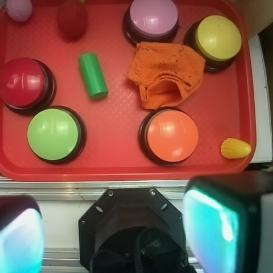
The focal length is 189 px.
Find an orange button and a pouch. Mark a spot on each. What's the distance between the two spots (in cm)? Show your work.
Orange button: pixel (170, 135), depth ≈ 25.5 cm
Pouch: pixel (165, 74), depth ≈ 25.6 cm
Gap in the image plane ≈ 8.5 cm
Depth gap = 25.6 − 25.5 = 0.1 cm
Total distance = √(gap in the image plane² + depth gap²) = √(8.5² + 0.1²) = 8.5 cm
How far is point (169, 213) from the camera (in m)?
0.263
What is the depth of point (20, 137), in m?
0.286
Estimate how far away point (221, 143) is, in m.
0.291
